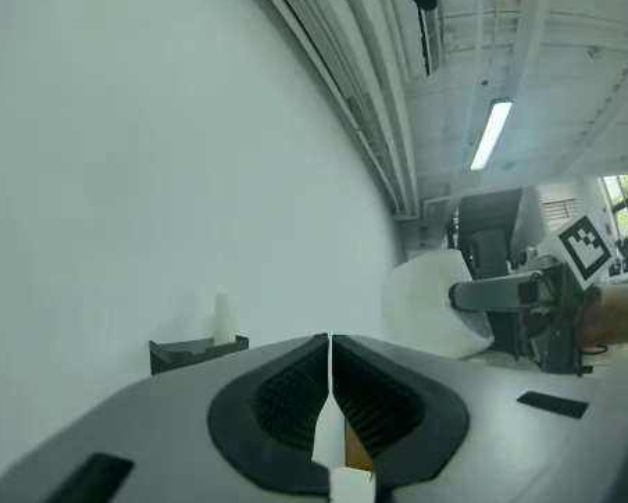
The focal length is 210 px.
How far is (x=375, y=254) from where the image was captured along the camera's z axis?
83.02 inches

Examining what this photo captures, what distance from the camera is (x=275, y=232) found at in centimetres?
71.2

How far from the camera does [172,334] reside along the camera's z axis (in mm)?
369

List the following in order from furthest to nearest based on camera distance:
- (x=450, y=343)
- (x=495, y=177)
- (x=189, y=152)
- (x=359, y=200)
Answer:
(x=495, y=177)
(x=359, y=200)
(x=189, y=152)
(x=450, y=343)

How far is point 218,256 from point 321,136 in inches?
39.41

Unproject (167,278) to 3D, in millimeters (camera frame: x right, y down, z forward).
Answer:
(-292, 56, 376)

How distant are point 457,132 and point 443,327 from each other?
2.790 m

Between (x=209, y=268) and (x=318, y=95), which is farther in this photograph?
(x=318, y=95)

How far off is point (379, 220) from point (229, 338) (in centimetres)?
243.8

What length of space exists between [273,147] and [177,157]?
0.404m

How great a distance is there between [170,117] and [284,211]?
1.551 feet

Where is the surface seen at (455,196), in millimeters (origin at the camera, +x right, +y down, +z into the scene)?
(2569, -988, 3278)

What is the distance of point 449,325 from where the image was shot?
16.0 centimetres

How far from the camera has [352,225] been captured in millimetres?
1501

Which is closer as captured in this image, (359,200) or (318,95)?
(318,95)

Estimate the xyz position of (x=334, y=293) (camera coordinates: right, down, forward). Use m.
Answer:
(0.105, 0.225, 1.096)

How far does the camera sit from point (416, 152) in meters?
2.403

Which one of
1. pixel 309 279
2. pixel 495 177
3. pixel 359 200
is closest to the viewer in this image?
pixel 309 279

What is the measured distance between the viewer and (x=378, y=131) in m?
1.757

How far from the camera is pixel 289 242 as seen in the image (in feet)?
2.566

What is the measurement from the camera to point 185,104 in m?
0.402

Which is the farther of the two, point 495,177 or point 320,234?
point 495,177

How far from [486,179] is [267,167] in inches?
146.22
